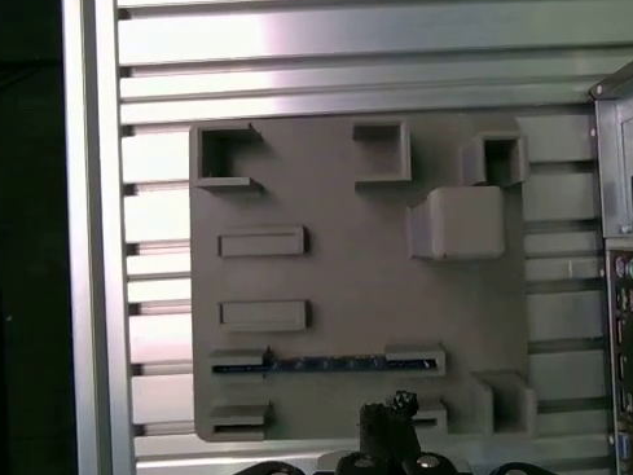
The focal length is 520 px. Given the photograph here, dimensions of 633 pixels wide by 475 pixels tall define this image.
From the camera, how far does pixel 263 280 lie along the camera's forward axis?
335 millimetres

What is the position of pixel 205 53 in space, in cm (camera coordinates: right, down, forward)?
(-7.4, -12.4, 34.7)

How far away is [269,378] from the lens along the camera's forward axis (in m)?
0.34

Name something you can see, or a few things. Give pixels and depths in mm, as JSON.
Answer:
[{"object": "fixture tray", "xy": [330, 284], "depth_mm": 333}]

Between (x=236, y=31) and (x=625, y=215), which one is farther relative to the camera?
(x=236, y=31)

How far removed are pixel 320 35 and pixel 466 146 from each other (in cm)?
12.4

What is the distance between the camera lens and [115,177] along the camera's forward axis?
35.0 cm

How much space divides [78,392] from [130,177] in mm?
146

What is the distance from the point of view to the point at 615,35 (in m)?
0.33

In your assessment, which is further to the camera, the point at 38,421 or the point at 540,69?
the point at 38,421

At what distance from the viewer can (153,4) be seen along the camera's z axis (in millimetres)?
349

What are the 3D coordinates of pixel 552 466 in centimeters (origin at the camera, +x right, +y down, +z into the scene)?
(15.6, 15.2, 33.0)

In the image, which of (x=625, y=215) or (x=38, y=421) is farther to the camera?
(x=38, y=421)

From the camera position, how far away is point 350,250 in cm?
33.2

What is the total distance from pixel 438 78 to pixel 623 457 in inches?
10.56

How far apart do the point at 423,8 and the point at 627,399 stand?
0.926 ft

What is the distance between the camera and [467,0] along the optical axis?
33.6 cm

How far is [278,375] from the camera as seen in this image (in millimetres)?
335
